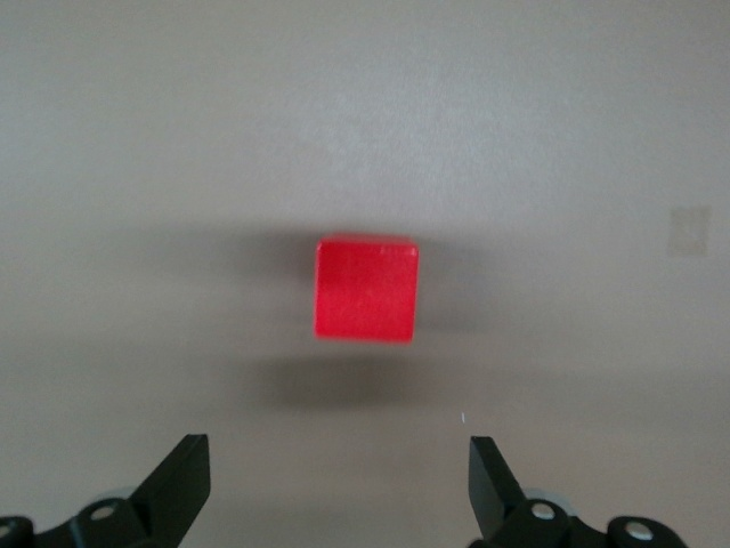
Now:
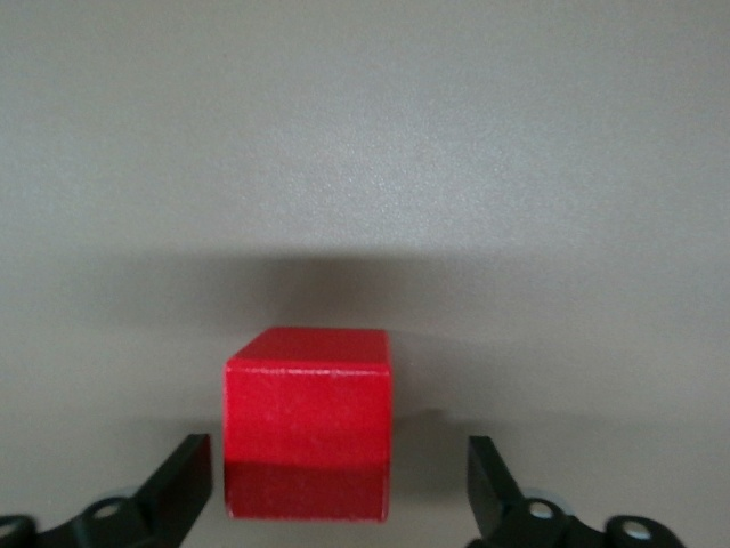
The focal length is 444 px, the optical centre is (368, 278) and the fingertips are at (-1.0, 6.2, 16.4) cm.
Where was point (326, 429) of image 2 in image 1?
[377, 285]
